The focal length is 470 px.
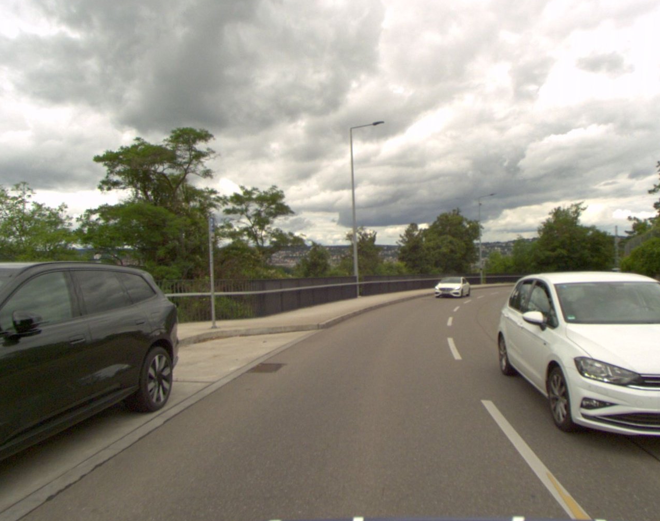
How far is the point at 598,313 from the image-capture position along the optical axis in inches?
263

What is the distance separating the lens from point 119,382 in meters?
4.96

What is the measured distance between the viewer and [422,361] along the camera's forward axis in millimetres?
8991

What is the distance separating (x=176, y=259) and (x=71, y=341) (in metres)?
20.5

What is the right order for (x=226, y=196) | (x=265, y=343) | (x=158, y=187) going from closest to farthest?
1. (x=265, y=343)
2. (x=158, y=187)
3. (x=226, y=196)

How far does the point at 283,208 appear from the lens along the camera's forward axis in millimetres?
30479

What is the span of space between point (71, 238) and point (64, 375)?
1733cm

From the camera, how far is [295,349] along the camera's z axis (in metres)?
10.9

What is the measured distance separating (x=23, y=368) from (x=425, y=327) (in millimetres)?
11950

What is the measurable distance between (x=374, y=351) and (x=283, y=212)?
21.5 m

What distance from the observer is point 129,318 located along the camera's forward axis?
5.51 m

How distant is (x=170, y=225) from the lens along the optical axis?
793 inches

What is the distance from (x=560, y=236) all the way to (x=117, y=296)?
76222 millimetres

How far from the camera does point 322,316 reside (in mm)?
17009

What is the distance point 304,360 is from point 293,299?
9.78 metres

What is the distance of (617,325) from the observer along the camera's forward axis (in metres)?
5.44

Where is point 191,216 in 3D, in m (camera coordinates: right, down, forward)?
(-6.92, -2.19, 24.59)

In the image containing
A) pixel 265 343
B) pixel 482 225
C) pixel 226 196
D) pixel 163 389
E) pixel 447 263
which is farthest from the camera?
pixel 482 225

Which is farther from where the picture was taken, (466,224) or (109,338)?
(466,224)

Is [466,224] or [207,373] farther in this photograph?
[466,224]

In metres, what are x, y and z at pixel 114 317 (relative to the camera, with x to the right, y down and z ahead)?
(-2.31, 0.63, 5.26)

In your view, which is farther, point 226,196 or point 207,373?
point 226,196

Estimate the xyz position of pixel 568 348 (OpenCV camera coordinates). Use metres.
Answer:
(2.68, 0.98, 5.09)
